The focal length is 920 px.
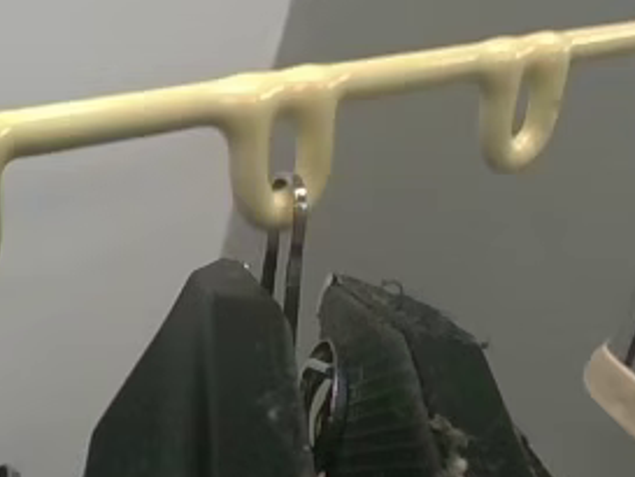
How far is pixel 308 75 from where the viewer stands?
11.8 cm

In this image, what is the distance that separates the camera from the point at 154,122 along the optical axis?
11.0cm

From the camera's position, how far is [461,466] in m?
0.071

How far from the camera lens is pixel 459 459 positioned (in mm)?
72

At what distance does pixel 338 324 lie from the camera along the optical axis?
3.83 inches

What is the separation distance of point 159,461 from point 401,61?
79mm

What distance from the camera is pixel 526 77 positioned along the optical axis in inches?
5.75

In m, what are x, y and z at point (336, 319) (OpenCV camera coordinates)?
(0.002, 0.009, 0.099)

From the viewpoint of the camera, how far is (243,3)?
0.760 m

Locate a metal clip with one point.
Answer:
(287,238)

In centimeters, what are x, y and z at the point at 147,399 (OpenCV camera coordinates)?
(-1.4, 1.3, 7.3)

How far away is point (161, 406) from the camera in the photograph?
0.231ft

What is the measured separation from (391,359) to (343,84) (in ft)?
0.163
